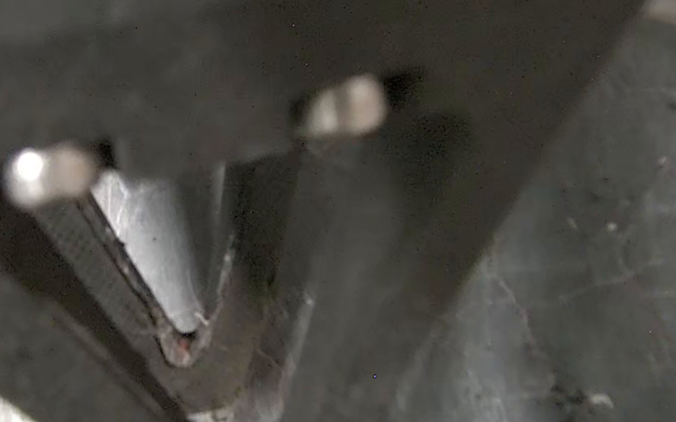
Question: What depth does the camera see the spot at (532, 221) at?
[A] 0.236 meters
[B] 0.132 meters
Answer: [B] 0.132 meters

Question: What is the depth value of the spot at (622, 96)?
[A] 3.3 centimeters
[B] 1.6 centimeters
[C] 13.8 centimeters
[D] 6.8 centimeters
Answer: [C] 13.8 centimeters

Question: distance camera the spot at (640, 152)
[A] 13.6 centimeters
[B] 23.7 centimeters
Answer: [A] 13.6 centimeters

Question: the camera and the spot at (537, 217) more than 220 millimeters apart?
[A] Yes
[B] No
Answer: [B] No

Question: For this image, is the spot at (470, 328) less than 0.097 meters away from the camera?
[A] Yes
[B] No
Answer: [B] No

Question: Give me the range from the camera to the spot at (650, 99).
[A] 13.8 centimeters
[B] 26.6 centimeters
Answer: [A] 13.8 centimeters

